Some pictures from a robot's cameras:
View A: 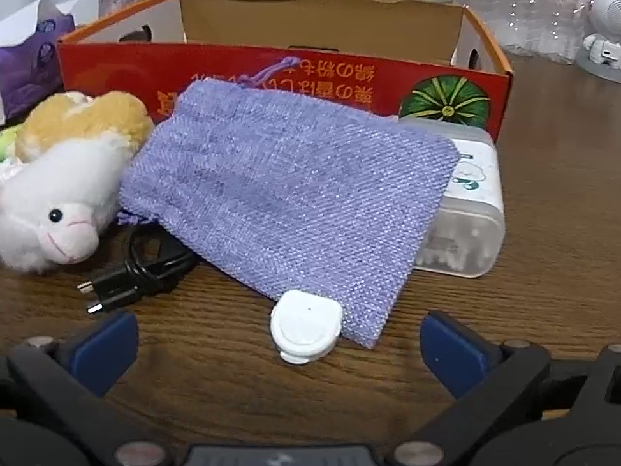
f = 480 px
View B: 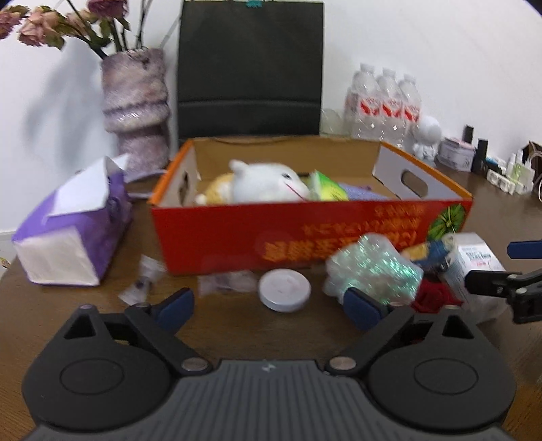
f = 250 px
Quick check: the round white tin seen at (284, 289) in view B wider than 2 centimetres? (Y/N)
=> Y.
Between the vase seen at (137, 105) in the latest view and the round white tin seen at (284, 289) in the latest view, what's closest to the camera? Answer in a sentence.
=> In the comparison between the vase seen at (137, 105) in the latest view and the round white tin seen at (284, 289) in the latest view, the closer to the camera is the round white tin.
